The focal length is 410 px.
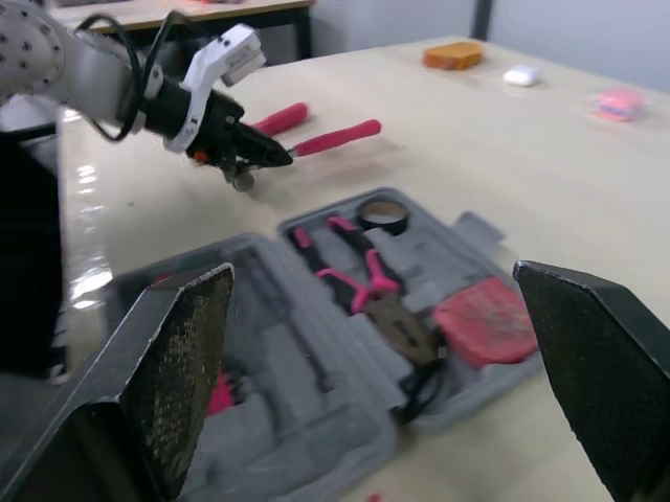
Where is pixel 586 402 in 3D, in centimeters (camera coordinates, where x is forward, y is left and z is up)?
(7.3, -4.6, -2.8)

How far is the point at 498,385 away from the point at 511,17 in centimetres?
80.0

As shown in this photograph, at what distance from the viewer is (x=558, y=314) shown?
0.269 feet

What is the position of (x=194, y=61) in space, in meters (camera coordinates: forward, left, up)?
(0.346, 0.119, 0.161)

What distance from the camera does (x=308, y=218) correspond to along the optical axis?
33.1cm

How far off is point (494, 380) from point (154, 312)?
20.2 centimetres

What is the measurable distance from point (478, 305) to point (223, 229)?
8.69 inches

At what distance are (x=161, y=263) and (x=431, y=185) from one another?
0.823 ft

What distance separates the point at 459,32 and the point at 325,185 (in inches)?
27.26

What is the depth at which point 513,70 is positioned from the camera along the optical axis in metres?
0.60

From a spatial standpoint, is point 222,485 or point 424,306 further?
point 424,306

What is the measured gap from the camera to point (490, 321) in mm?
243

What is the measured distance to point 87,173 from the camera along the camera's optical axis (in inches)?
18.47

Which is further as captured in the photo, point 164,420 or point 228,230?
point 228,230

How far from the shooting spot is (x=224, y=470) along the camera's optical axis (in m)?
0.20

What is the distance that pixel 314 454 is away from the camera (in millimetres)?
200

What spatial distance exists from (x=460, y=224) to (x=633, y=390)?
25.1cm

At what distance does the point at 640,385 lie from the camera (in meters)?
0.06

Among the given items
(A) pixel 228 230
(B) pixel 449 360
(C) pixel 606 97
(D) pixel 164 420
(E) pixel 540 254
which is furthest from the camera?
(C) pixel 606 97

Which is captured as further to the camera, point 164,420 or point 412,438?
point 412,438

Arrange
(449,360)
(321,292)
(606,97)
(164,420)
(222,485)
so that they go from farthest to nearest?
(606,97) > (321,292) > (449,360) > (222,485) > (164,420)

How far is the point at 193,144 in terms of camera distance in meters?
0.36

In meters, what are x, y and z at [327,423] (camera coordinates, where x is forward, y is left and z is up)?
(0.211, 0.003, -0.090)
